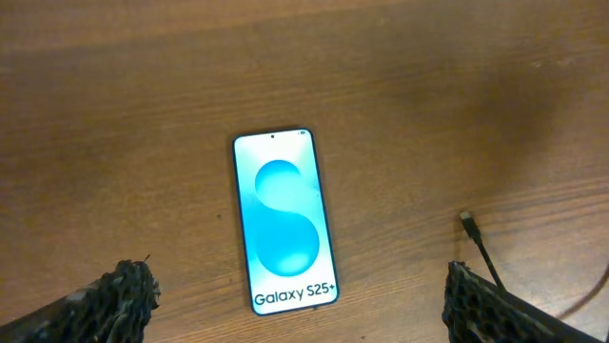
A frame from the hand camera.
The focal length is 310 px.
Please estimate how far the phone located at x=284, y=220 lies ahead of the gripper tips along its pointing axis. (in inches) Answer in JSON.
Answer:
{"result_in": 6.1}
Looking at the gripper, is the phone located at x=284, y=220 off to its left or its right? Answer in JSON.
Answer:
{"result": "left"}
